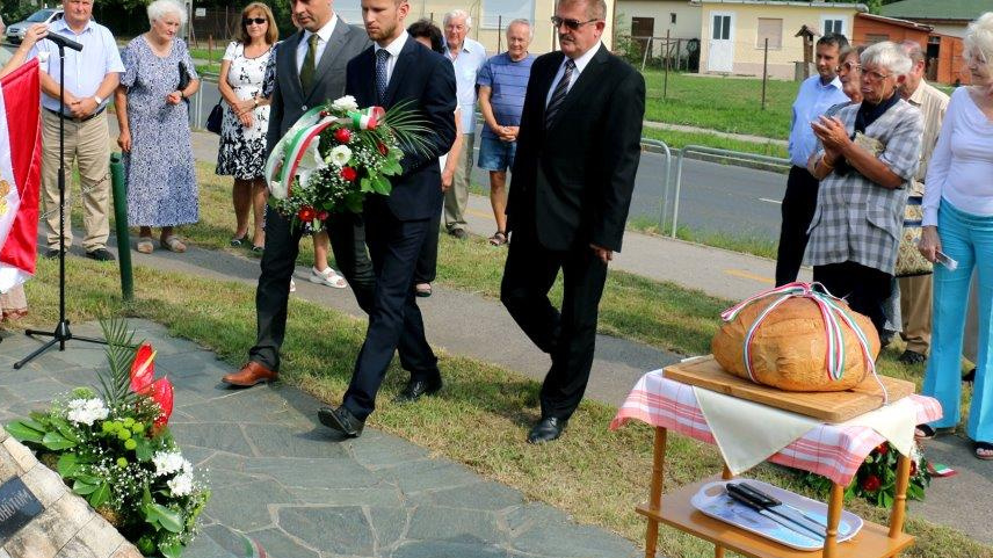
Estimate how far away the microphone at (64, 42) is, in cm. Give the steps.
Opposite edges: (46, 36), (82, 50)
Actual span parallel to the image plane ≈ 21.4 cm
Apparent span = √((82 − 46)² + (50 − 36)²) = 39 px
Focal length ≈ 1160 px
Depth = focal length × actual span ÷ apparent span = 1160 × 21.4 ÷ 39 = 636.5 cm
